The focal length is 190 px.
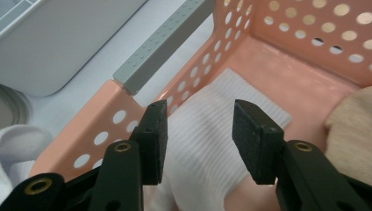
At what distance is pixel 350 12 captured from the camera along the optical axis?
130 mm

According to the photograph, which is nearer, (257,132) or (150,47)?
(257,132)

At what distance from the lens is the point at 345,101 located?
153 mm

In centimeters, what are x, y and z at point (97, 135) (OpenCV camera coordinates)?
(-4.7, 1.5, 10.0)

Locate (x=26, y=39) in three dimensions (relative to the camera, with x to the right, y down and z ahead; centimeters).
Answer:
(-12.5, -5.2, 14.9)

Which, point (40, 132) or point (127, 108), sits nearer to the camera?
point (127, 108)

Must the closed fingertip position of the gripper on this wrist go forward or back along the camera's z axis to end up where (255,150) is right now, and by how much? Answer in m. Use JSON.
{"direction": "back", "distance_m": 0.036}

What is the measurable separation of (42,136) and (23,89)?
0.167 feet

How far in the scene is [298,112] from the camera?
0.161m

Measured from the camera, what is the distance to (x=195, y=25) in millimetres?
118

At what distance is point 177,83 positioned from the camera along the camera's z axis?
0.137 m

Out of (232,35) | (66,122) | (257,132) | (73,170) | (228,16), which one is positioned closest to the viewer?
(257,132)

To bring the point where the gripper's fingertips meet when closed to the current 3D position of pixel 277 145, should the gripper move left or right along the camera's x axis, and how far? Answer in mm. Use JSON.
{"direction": "right", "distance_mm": 26}

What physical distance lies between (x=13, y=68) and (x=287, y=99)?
0.762 feet

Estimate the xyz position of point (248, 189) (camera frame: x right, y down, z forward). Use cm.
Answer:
(4.8, 6.4, 14.6)

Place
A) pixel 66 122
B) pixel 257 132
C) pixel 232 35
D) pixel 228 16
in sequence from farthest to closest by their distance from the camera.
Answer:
pixel 66 122
pixel 232 35
pixel 228 16
pixel 257 132

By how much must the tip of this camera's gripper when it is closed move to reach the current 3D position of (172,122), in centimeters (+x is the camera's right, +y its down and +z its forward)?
(-1.8, 0.4, 2.2)

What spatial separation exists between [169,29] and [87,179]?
0.277 feet

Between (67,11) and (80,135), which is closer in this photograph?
(80,135)

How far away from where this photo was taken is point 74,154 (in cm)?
9.5

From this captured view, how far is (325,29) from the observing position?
5.83 inches

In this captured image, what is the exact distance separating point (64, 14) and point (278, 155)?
0.192m

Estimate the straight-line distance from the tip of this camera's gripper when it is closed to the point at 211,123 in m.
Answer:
0.032

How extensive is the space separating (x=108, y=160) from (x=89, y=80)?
168mm

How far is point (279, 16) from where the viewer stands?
0.537 ft

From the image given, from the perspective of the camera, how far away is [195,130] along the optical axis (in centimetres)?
13.4

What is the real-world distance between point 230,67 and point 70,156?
0.489 ft
